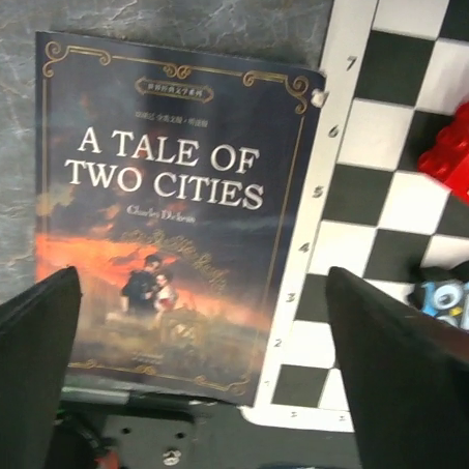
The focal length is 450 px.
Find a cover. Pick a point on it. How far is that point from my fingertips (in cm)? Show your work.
Where the fingertips would meet: at (203, 277), depth ~ 14.9 cm
Cover: at (175, 127), depth ~ 23.3 cm
Forward = object depth - fingertip depth = 23.3 - 14.9 = 8.4 cm
Right of the fingertips ~ -1.6 cm
Down from the fingertips ~ -6.8 cm
Total distance = sqrt(forward**2 + right**2 + down**2) = sqrt(8.4**2 + (-1.6)**2 + (-6.8)**2) = 10.9 cm
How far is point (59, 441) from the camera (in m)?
0.303
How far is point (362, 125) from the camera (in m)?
0.254
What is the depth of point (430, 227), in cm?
27.9
